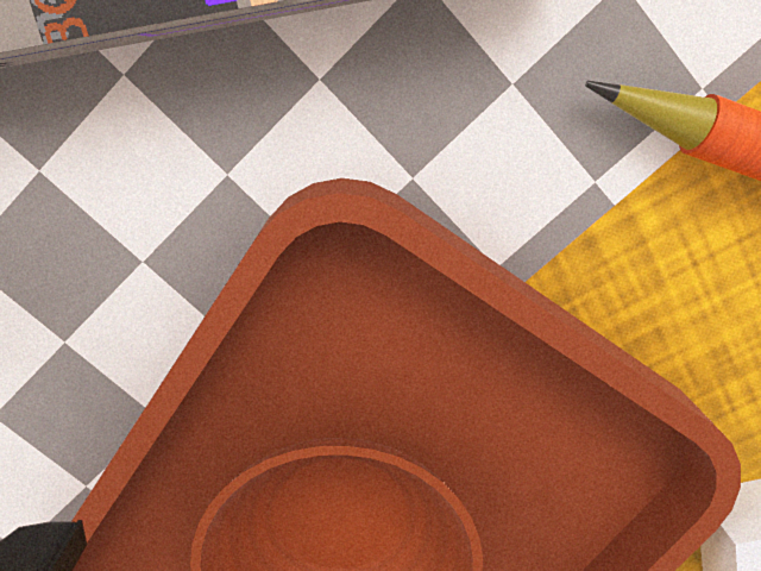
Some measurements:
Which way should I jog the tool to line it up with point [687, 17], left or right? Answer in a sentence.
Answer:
Relative to the gripper, point [687, 17] is on the right.
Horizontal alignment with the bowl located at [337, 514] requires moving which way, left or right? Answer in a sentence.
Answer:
Aligning the TCP with the bowl located at [337, 514] requires a shift to the left.
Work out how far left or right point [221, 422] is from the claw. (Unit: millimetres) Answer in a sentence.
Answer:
The TCP must translate sideways to align with point [221, 422], by 61 mm left.
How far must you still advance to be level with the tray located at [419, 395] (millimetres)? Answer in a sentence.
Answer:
Looking down the gripper's axis, the fingertips are behind the tray located at [419, 395] by 113 mm.
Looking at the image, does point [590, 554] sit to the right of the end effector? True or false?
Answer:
true
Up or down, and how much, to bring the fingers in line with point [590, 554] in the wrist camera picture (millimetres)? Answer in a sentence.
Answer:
The up/down move of the end effector in its own frame that lines it up with point [590, 554] is 112 mm down.
